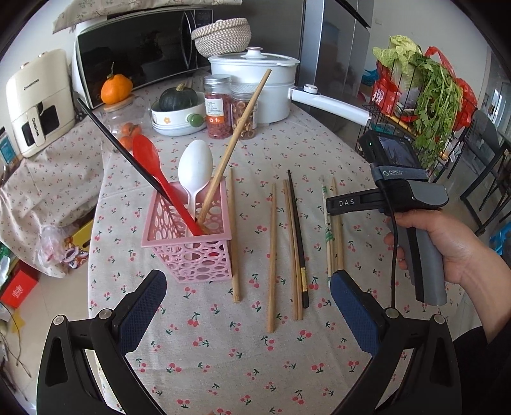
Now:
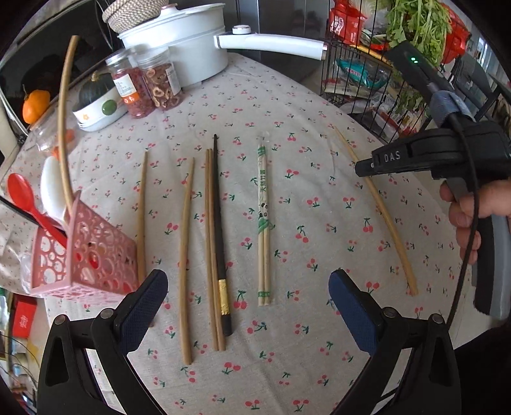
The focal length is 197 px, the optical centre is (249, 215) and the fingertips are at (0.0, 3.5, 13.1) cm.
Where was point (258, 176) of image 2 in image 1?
[323, 205]
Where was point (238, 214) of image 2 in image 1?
[311, 227]
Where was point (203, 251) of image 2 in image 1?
[288, 248]
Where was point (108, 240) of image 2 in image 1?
[213, 225]
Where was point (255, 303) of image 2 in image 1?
[324, 286]
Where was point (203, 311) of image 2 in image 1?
[287, 290]
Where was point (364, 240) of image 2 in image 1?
[388, 255]
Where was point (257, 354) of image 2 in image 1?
[324, 323]
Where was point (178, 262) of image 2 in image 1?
[268, 253]
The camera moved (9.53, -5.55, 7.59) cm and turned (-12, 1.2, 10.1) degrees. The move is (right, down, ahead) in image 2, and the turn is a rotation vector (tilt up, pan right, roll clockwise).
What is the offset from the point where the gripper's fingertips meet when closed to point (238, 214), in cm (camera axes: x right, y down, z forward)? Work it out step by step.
In image 1: (311, 227)
Lens distortion: small
With the camera's turn undone = (311, 227) rotated by (12, -1.2, -10.1) degrees = (305, 175)
Disparity in x = 305 - 238 = 67 px
Pixels from centre = 305 - 249 = 56 px
Depth = (focal length * move right - pixels from centre * move ahead) / disparity = (197 * 9.53 - 56 * 7.59) / 67 = (1877.41 - 425.04) / 67 = 1452.37 / 67 = 21.7 cm
Right of the camera = (x - centre x) * depth / focal length = (238 - 249) * 21.7 / 197 = -1.2 cm
Down from the camera = (y - centre y) * depth / focal length = (214 - 215) * 21.7 / 197 = -0.1 cm
From the fingertips = (right, down, depth) - fingertips = (-1.2, -0.1, 21.7) - (0.0, 3.5, 13.1) = (-1.2, -3.6, 8.6) cm
Between the fingers? no
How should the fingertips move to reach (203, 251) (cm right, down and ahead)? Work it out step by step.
In image 1: (288, 248)
Lens distortion: small
With the camera's turn undone = (288, 248) rotated by (12, -1.2, -10.1) degrees = (285, 200)
Disparity in x = 285 - 203 = 82 px
Pixels from centre = 285 - 249 = 36 px
Depth = (focal length * move right - pixels from centre * move ahead) / disparity = (197 * 9.53 - 36 * 7.59) / 82 = (1877.41 - 273.24) / 82 = 1604.17 / 82 = 19.6 cm
Right of the camera ≈ -4.7 cm
Down from the camera ≈ 3.7 cm
From the fingertips = (right, down, depth) - fingertips = (-4.7, 3.7, 19.6) - (0.0, 3.5, 13.1) = (-4.7, 0.2, 6.5) cm
Between the fingers? no
